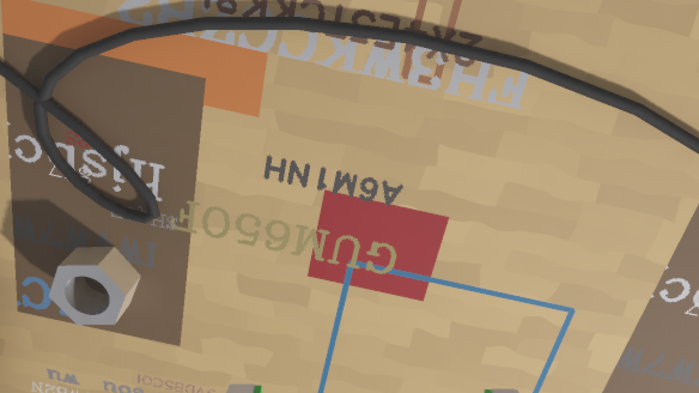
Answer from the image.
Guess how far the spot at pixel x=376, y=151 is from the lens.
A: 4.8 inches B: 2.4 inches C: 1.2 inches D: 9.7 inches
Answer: D
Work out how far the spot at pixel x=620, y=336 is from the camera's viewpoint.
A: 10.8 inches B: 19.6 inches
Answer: A
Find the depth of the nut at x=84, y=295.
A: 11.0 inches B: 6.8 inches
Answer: A
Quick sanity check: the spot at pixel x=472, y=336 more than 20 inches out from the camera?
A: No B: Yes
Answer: A
